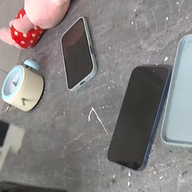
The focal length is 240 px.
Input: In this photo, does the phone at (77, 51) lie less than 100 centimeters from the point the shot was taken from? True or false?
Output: true
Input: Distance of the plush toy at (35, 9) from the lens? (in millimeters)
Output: 578 millimeters from the camera.
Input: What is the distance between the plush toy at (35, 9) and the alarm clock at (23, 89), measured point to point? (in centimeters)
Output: Approximately 16.5 centimeters.
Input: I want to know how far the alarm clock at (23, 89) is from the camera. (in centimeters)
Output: Roughly 54.1 centimeters from the viewpoint.
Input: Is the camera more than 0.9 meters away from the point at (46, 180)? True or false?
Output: false
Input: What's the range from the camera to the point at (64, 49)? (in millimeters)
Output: I'd say 550 millimeters.
